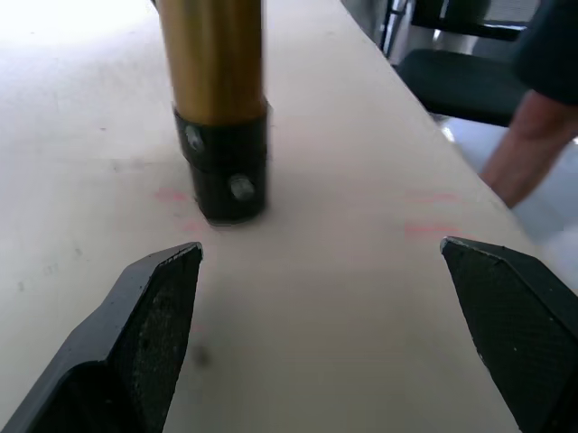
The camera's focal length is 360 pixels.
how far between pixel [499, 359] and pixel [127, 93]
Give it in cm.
I'd say 23.4 cm.

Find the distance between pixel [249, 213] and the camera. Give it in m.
0.138 m or so.

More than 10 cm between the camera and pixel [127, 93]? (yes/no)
Yes.

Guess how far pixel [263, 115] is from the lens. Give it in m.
Estimated at 0.120 m.

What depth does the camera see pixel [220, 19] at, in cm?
The camera is 9.4 cm from pixel [220, 19].

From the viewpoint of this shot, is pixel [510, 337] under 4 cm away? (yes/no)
No.

